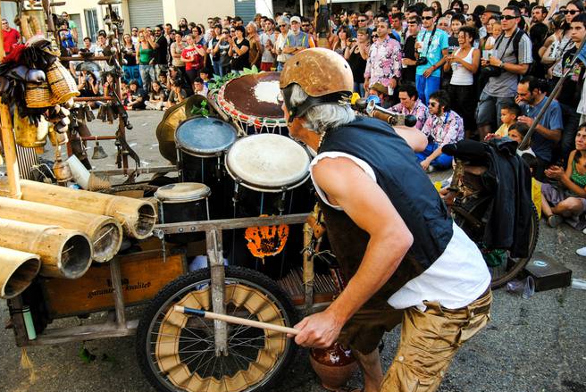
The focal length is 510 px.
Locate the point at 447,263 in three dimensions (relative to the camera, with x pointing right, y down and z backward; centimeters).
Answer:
(64, 28, -210)

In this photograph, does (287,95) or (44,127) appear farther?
(44,127)

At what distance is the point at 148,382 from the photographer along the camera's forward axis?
10.1 ft

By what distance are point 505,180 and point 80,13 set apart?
2379 cm

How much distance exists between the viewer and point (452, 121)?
668cm

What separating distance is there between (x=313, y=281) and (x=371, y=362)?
2.07 ft

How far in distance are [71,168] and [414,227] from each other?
245cm

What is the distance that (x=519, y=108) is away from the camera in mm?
5922

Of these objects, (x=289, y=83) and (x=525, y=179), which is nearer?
(x=289, y=83)

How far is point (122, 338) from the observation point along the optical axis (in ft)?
11.7

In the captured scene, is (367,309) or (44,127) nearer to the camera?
(367,309)

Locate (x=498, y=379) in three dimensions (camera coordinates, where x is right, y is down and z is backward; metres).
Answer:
(1.26, 1.12, -3.14)

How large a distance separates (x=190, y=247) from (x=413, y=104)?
471cm

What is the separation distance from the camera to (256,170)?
308 centimetres

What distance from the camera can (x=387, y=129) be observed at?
86.0 inches

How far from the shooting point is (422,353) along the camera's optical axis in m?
2.15

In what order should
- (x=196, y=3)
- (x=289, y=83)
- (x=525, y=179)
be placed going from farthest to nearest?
(x=196, y=3)
(x=525, y=179)
(x=289, y=83)

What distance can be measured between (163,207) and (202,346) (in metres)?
0.96

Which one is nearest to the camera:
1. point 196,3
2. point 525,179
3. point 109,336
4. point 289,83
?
point 289,83

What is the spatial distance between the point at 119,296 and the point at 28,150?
1.60 metres

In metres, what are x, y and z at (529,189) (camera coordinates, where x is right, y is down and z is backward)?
(1.74, -0.05, -3.77)

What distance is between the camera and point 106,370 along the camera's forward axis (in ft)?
10.7

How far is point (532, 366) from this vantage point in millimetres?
3253
